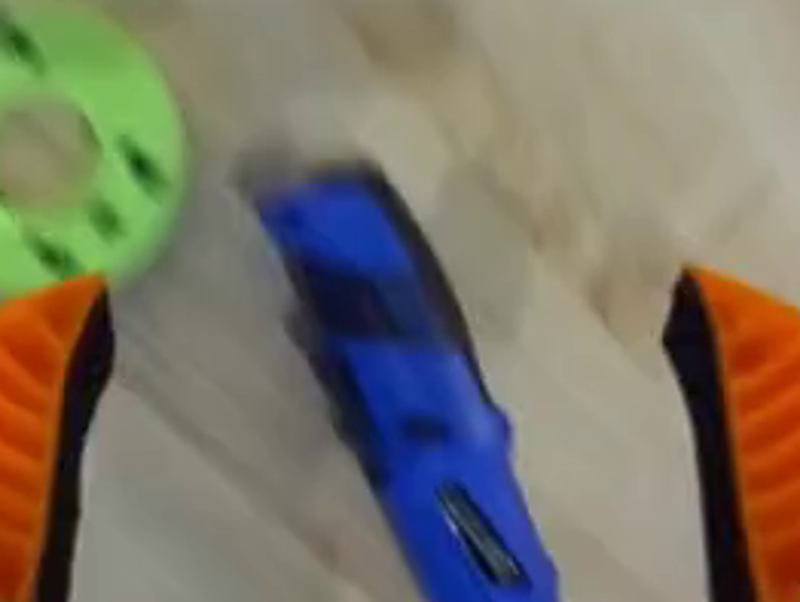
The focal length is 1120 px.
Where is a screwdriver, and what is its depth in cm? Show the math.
Location: (419, 438)
Endpoints: (365, 466), (499, 407)
Apparent size = √((499 - 365)² + (466 - 407)²) = 146 px
Physical size ≈ 5.0 cm
Depth = focal length · physical size / apparent size = 1120 · 5.0 / 146 = 38.4 cm
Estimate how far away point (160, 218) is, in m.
0.353
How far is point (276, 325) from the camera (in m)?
0.394
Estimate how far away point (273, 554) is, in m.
0.411
